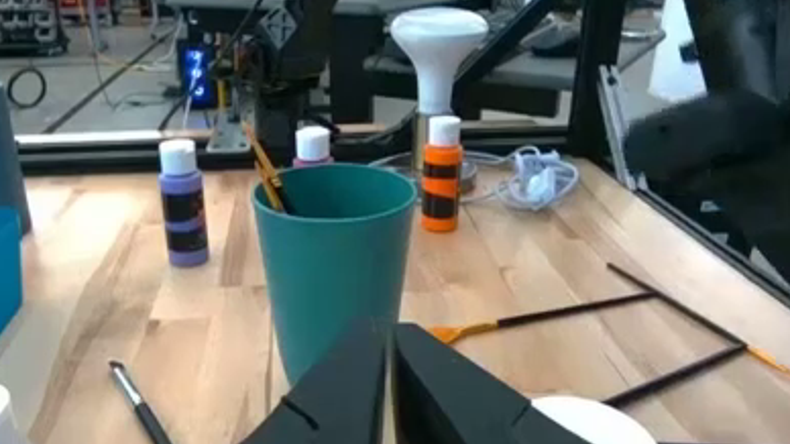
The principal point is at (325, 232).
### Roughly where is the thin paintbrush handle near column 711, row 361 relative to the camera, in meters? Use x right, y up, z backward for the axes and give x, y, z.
(0.241, -0.081, -0.409)

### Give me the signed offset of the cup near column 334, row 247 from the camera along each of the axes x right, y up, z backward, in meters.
(0.005, -0.008, -0.337)

